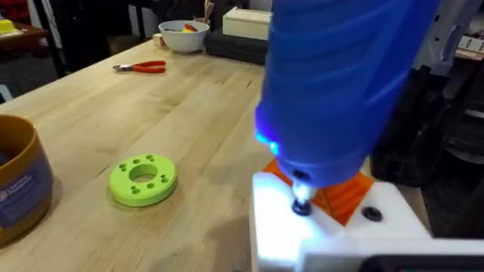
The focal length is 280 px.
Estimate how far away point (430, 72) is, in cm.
38.5
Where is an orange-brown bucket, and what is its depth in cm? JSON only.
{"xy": [18, 185], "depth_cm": 28.0}
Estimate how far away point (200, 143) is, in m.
0.475
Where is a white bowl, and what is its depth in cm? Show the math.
Pixel: (184, 34)
Edge pixels: (162, 36), (204, 36)
Size in the image = 204 - 162 = 42 px
Actual size: about 12.5 cm
Depth = focal length * actual size / size in the image = 280 * 12.5 / 42 = 83.3 cm
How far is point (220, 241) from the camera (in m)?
0.319
